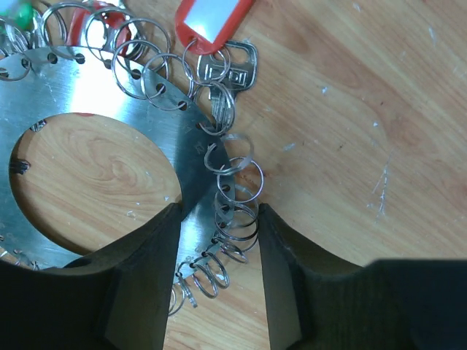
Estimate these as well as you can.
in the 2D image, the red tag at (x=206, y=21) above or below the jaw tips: Above.
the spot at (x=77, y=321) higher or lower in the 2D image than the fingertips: Lower.
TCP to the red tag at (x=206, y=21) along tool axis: 33 mm.
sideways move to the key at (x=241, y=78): Right 11 mm.
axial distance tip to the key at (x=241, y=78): 29 mm.
